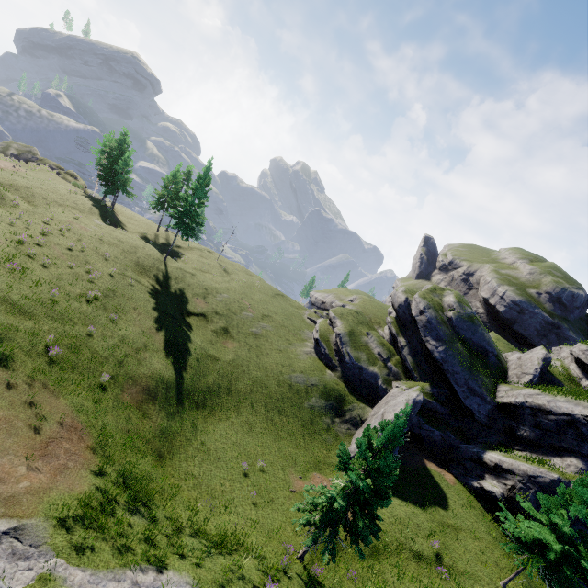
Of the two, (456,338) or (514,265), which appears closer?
(456,338)

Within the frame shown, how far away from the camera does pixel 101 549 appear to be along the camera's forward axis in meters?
10.4

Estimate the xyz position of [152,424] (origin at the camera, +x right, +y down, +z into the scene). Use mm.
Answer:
(-9981, 9141, 20672)

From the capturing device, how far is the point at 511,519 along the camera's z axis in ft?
58.6

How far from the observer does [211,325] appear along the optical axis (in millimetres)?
35969

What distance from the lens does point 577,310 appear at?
49.7 m

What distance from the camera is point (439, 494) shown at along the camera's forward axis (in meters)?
24.7

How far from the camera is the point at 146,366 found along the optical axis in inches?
925

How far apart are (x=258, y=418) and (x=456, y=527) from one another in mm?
17489

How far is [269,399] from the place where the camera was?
3017cm

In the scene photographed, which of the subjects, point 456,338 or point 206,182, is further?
point 206,182

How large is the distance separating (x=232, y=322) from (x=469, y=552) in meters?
30.6

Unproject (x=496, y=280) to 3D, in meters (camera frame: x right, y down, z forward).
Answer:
(36.03, -2.37, 52.28)

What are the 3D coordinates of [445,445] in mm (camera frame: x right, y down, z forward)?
(15478, 15478, 30109)

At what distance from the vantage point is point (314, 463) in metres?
25.8

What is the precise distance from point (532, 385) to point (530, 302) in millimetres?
25488

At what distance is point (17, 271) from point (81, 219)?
21.0 m

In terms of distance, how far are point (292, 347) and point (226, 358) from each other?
9803mm

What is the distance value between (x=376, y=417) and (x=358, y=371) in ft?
22.5

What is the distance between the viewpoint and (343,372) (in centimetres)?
3612

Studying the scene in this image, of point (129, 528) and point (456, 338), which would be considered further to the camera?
point (456, 338)

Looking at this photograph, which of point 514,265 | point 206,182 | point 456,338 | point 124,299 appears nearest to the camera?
point 124,299

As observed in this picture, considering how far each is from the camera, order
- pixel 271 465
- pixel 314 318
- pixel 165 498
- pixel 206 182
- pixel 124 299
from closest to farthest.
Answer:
pixel 165 498 < pixel 271 465 < pixel 124 299 < pixel 206 182 < pixel 314 318
